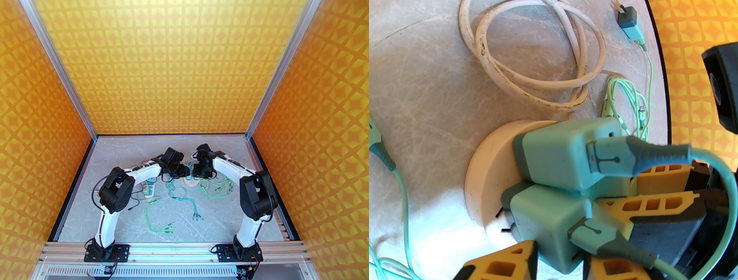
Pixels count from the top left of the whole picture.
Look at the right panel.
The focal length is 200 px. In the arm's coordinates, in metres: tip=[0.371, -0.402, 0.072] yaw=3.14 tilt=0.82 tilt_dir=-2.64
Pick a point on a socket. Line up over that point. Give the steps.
Socket: pixel (484, 174)
Spot straight below the gripper: (559, 242)
Error right in the picture ≈ -0.021 m
Error up in the picture ≈ 0.033 m
Picture right, in the arm's axes = (cos(yaw), sin(yaw)) = (cos(3.14), sin(3.14)) = (-1.000, 0.002)
Picture up, in the arm's axes = (-sin(yaw), cos(yaw)) = (-0.002, -1.000)
Move = error right * picture right + error up * picture up = -0.021 * (-1.000, 0.002) + 0.033 * (-0.002, -1.000) = (0.021, -0.033) m
Goal = tip + move = (0.371, -0.402) + (0.021, -0.033) = (0.392, -0.435) m
Distance to move = sqrt(0.021^2 + (-0.033)^2) = 0.039 m
Lined up already (within 0.02 m)? 0.039 >= 0.02, so no
